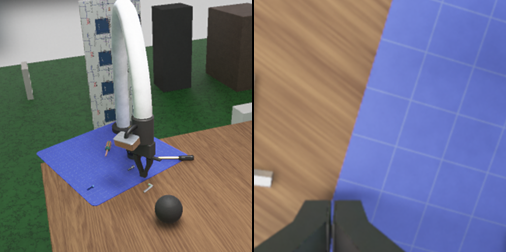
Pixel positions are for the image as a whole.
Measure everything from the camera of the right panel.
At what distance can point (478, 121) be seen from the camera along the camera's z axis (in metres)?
0.158

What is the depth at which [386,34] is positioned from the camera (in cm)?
14.9

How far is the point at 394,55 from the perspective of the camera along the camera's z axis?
0.495 feet

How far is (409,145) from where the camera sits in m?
0.158

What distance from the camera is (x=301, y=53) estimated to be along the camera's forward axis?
151mm
